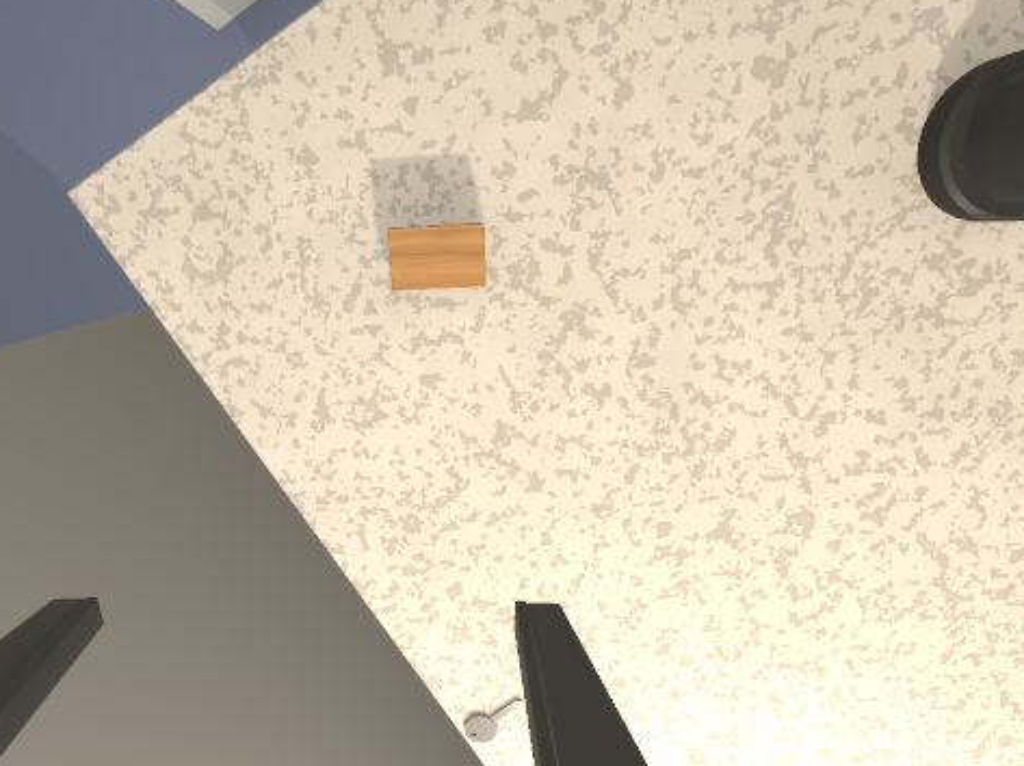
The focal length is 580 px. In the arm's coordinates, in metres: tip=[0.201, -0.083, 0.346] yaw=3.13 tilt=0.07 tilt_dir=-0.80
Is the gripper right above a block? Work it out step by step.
Block: at (438, 256)
Spot straight below the gripper: (434, 321)
Error right in the picture ~ 0.005 m
Error up in the picture ~ 0.043 m
Picture right, in the arm's axes = (cos(yaw), sin(yaw)) = (cos(3.13), sin(3.13)) = (-1.000, 0.012)
Picture up, in the arm's axes = (-sin(yaw), cos(yaw)) = (-0.012, -1.000)
Move = error right * picture right + error up * picture up = 0.005 * (-1.000, 0.012) + 0.043 * (-0.012, -1.000) = (-0.006, -0.043) m
New position = tip + move = (0.201, -0.083) + (-0.006, -0.043) = (0.195, -0.126) m
Distance to move = sqrt((-0.006)**2 + (-0.043)**2) = 0.043 m
Lined up (within 0.02 m)? 0.043 >= 0.02, so no
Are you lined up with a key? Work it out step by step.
Key: at (486, 723)
Spot straight below the gripper: (434, 321)
Error right in the picture ~ 0.042 m
Error up in the picture ~ -0.330 m
Picture right, in the arm's axes = (cos(yaw), sin(yaw)) = (cos(3.13), sin(3.13)) = (-1.000, 0.012)
Picture up, in the arm's axes = (-sin(yaw), cos(yaw)) = (-0.012, -1.000)
Move = error right * picture right + error up * picture up = 0.042 * (-1.000, 0.012) + (-0.330) * (-0.012, -1.000) = (-0.038, 0.331) m
New position = tip + move = (0.201, -0.083) + (-0.038, 0.331) = (0.163, 0.248) m
Distance to move = sqrt((-0.038)**2 + 0.331**2) = 0.333 m
Lined up (within 0.02 m)? 0.333 >= 0.02, so no
